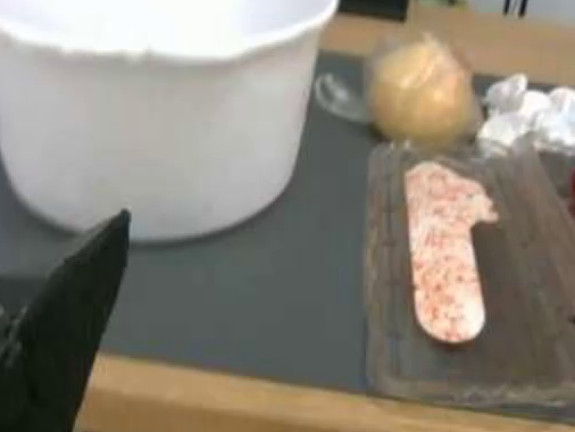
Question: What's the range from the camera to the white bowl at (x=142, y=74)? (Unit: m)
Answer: 0.251 m

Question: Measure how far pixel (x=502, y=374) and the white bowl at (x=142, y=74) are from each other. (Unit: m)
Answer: 0.194 m

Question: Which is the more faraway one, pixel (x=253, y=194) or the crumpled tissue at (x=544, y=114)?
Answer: The crumpled tissue at (x=544, y=114)

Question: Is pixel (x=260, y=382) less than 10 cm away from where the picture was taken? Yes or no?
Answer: No

